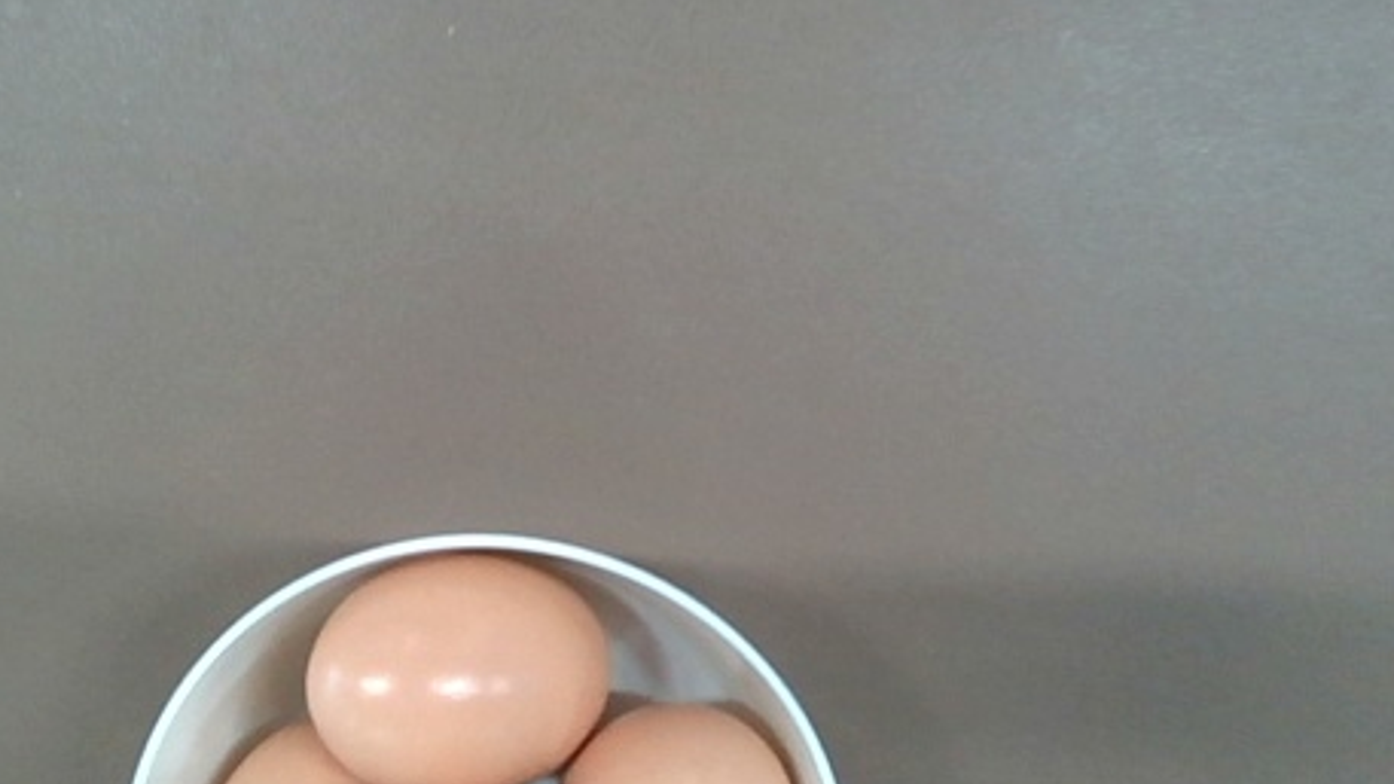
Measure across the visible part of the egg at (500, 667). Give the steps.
Real size ≈ 5.2 cm
Opposite edges: (306, 698), (607, 651)
Size in pixels = √((607 − 306)² + (698 − 651)²) = 305 px
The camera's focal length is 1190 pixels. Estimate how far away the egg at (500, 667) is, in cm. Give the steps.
Distance = focal length × real size / size in pixels = 1190 × 5.2 / 305 = 20.3 cm
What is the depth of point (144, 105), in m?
0.219
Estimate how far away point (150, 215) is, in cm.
22.2
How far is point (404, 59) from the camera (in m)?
0.218
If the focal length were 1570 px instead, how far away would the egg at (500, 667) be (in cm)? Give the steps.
Distance = focal length × real size / size in pixels = 1570 × 5.2 / 305 = 26.8 cm
